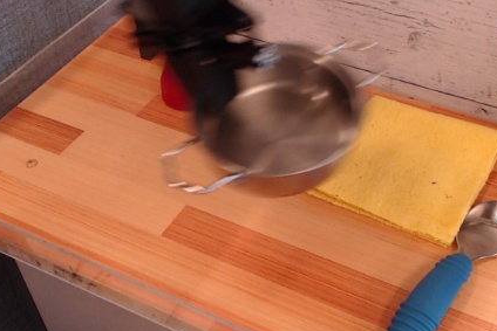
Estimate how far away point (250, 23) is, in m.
0.378
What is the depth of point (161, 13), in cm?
39.6
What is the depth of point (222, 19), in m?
0.380
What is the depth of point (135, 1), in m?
0.425
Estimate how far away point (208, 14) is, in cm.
38.8
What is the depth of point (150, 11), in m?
0.411
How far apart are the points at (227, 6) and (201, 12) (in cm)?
1.6
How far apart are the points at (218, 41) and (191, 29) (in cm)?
2.8
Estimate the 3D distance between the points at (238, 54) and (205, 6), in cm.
3.2
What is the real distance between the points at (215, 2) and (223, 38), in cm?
2.0
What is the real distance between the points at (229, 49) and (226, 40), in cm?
0.6
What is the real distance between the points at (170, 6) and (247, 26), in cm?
4.5
